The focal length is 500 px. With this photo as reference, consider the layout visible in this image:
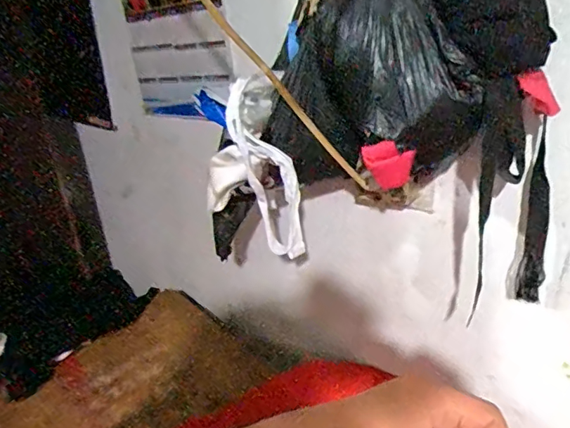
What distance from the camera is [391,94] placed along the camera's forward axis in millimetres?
564

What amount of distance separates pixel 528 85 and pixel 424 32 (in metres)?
0.123

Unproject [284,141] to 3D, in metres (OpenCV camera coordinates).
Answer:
(-0.001, -0.101, 0.706)

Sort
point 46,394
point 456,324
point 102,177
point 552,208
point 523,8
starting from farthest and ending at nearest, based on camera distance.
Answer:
point 102,177 → point 46,394 → point 456,324 → point 552,208 → point 523,8

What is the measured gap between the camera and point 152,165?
126.3 cm

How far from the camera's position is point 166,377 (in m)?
0.961

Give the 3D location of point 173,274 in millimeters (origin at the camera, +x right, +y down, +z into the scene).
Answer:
(-323, 174, 1462)

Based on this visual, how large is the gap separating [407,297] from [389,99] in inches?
15.71

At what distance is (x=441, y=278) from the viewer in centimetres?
77.8

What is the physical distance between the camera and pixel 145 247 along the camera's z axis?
1414 mm

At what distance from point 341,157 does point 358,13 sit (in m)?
0.192

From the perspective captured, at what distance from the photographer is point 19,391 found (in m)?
0.942

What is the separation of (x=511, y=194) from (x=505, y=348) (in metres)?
0.237

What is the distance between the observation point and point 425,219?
0.759 meters

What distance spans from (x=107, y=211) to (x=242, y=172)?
74.5 cm

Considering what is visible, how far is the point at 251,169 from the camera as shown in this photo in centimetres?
70.6

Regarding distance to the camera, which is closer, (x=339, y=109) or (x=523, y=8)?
(x=523, y=8)

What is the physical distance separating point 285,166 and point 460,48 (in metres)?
0.266

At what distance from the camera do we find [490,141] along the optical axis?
56.4 centimetres

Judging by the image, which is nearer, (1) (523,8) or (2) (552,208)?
(1) (523,8)

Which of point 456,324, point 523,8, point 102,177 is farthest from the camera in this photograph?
point 102,177

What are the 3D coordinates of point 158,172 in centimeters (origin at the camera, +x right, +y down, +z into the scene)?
(-31.9, -10.4, 127.9)

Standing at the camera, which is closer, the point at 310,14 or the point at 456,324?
the point at 310,14
